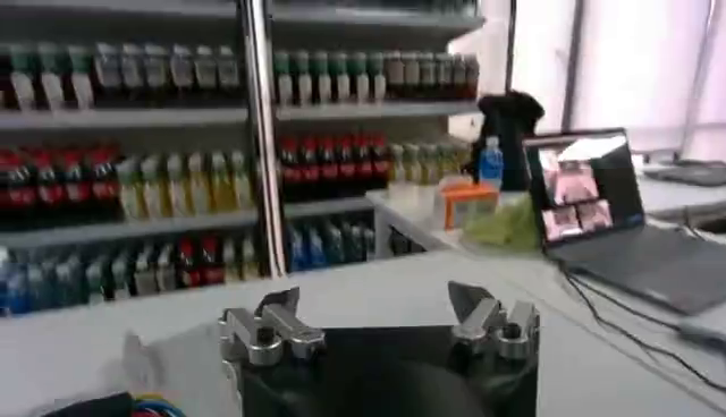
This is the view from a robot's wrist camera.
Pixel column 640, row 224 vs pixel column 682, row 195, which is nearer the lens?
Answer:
pixel column 640, row 224
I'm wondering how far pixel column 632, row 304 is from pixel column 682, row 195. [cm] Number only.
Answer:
90.6
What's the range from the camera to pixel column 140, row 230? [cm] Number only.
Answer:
124.8
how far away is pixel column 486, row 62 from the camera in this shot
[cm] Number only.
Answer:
208.9
